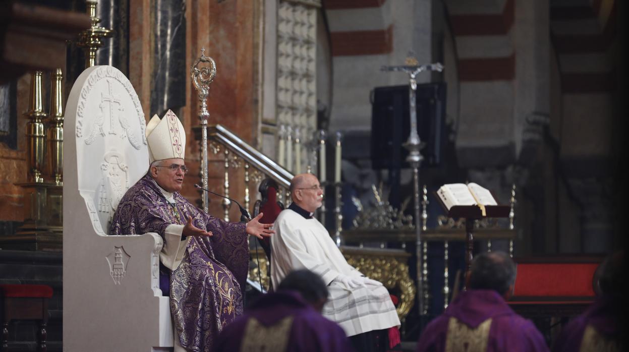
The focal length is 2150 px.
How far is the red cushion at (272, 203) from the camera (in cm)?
1586.7
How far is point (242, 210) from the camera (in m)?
14.227
